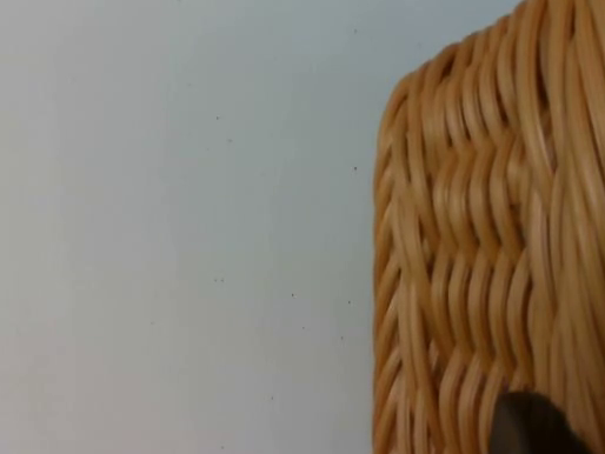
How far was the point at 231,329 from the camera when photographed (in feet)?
0.907

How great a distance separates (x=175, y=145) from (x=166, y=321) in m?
0.067

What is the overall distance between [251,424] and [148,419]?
0.041 metres

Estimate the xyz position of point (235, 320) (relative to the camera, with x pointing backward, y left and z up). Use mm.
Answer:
(-278, 26, -36)

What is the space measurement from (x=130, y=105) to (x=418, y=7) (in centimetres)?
16.7

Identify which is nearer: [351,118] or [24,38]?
[24,38]

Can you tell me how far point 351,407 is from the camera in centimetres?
30.0

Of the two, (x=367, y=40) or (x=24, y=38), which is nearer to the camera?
(x=24, y=38)

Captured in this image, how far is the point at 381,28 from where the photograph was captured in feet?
1.129

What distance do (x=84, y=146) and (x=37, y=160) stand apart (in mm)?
17

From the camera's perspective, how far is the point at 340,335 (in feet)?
0.990

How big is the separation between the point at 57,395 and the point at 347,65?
0.185m

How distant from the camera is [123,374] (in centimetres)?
25.2

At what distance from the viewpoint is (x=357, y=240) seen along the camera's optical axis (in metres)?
0.313

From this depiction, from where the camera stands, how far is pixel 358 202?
0.317 meters

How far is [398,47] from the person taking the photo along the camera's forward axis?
1.139 feet

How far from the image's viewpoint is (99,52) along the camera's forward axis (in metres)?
0.264

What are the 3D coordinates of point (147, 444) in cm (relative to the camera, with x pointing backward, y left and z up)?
(-25.3, 5.4, -7.6)

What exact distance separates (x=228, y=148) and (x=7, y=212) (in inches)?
3.41

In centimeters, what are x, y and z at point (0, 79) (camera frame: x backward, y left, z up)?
(-24.4, 10.0, 4.9)
